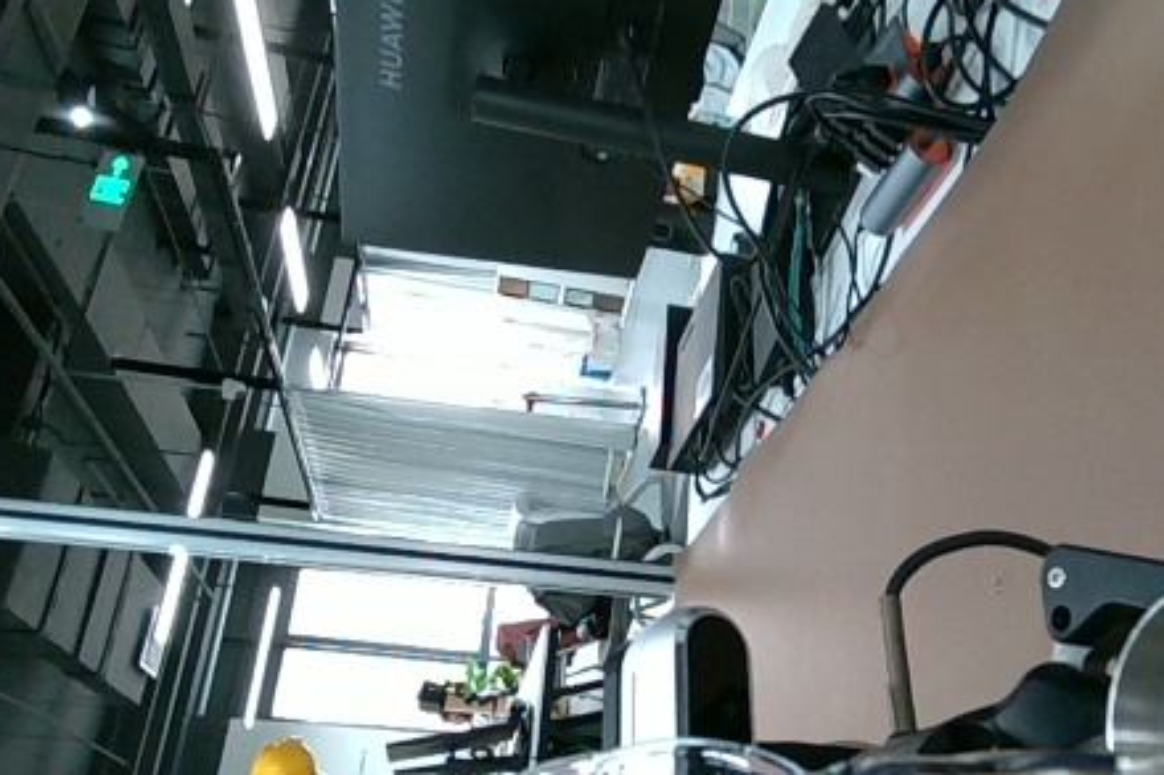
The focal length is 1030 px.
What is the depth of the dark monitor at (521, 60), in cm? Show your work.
Physical span ~ 31.6 cm
Opposite edges: (337, 60), (702, 60)
Span in the image = 702 - 337 = 365 px
Depth = focal length * physical span / span in the image = 1030 * 31.6 / 365 = 89.2 cm
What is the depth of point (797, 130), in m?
0.91
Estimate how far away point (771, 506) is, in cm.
97.9
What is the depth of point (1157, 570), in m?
0.21
